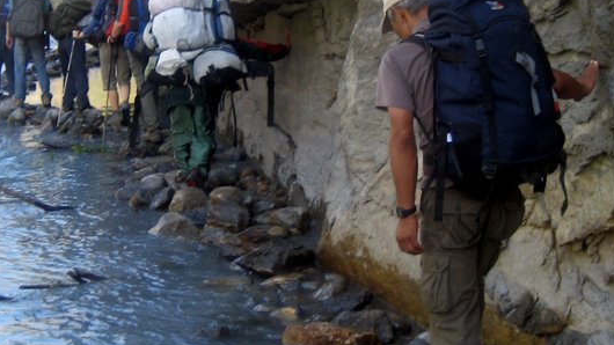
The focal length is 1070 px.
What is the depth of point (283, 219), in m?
8.29
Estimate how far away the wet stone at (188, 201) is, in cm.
930.5
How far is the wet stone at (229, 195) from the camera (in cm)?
917.2
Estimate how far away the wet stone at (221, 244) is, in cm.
798.0
